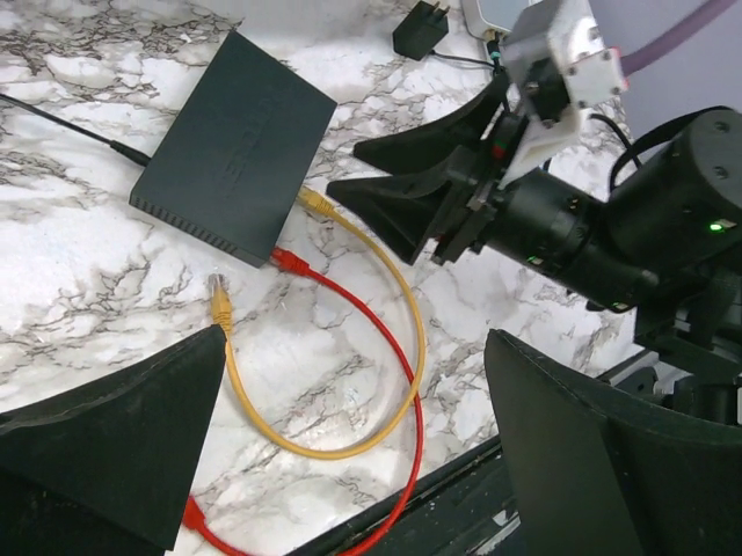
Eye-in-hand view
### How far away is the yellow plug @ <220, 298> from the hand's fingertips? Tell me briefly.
About 19.7 cm.

